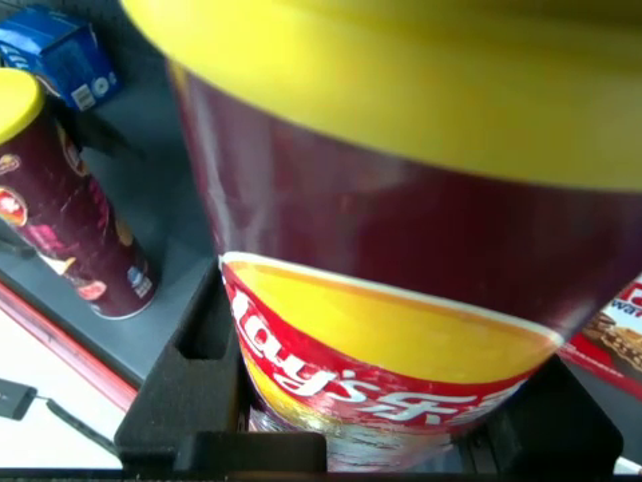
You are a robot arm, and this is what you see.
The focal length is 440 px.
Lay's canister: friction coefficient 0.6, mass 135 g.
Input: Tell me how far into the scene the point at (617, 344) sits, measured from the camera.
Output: 22.8 cm
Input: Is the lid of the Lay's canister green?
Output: No, it's yellow.
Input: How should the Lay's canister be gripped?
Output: Hold it gently but firmly around its sides so that it doesn't get crushed or slip.
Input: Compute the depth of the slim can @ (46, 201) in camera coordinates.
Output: 21.0 cm
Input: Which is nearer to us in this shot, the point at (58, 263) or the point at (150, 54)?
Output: the point at (58, 263)
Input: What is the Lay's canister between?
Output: The Lay's canister is between the black gripper's jaws.
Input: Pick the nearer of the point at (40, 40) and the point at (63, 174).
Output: the point at (63, 174)
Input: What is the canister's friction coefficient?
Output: The Lay's canister's friction coefficient is 0.6.
